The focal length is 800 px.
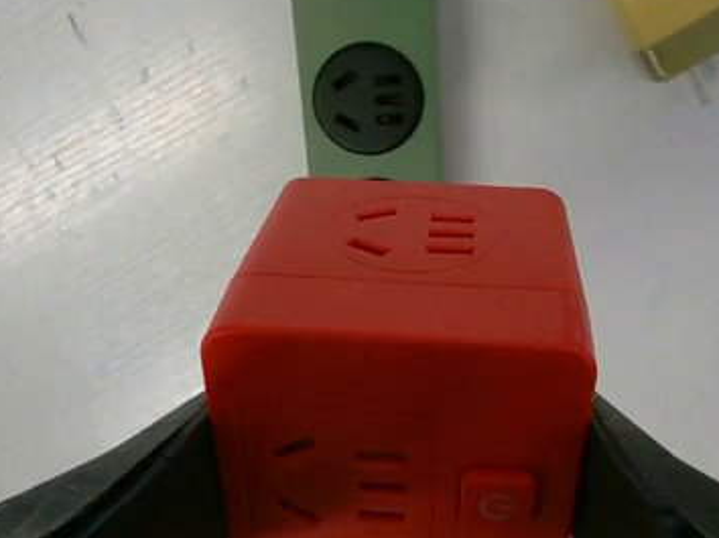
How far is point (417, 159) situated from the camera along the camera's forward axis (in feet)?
0.893

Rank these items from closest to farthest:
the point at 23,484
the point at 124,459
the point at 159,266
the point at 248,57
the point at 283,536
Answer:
the point at 124,459
the point at 283,536
the point at 248,57
the point at 159,266
the point at 23,484

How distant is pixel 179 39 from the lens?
30.0 cm

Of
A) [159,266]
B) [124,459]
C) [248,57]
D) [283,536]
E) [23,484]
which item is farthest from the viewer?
[23,484]

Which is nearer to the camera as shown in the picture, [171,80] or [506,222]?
[506,222]

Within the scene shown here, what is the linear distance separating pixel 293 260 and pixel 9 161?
228 millimetres

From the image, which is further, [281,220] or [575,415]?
[281,220]

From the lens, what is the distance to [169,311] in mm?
335

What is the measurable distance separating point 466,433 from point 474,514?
0.014 m

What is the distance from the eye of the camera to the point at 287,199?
6.29 inches

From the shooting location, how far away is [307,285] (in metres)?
0.128

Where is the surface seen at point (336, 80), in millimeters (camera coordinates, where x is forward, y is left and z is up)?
(267, 7, 62)

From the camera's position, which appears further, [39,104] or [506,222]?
[39,104]

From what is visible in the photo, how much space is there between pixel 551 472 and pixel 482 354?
0.023 metres

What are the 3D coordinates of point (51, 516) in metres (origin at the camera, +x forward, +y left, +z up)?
(0.087, 0.033, -0.026)

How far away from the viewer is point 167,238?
325 millimetres

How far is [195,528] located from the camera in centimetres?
12.0

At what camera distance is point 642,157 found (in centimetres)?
29.0

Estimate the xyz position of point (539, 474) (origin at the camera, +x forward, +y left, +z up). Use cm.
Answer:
(11.9, -2.8, -3.1)

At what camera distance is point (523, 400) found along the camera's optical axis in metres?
0.115

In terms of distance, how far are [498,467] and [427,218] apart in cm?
5.0

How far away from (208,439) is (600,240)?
0.215 m

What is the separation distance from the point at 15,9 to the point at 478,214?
228 millimetres
